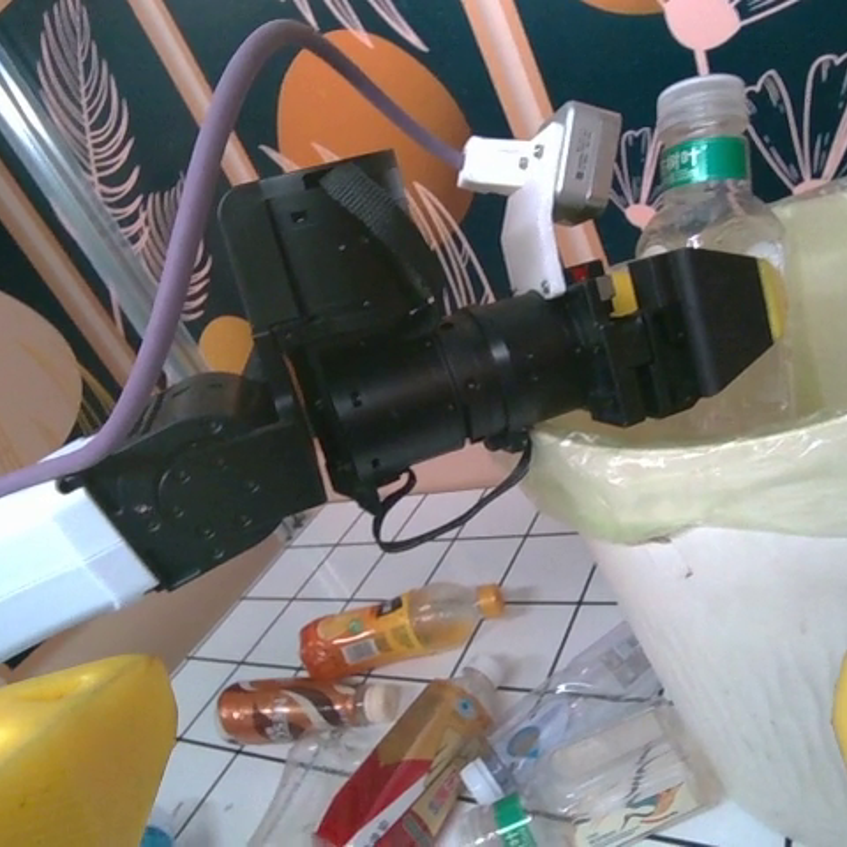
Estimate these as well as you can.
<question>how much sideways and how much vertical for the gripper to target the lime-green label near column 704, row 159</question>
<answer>The end effector points straight at the lime-green label near column 704, row 159 after shifting 0.095 m right and 0.042 m up.</answer>
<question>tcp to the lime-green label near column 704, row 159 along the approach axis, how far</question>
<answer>The gripper's remaining advance to be level with the lime-green label near column 704, row 159 is 0.266 m.</answer>
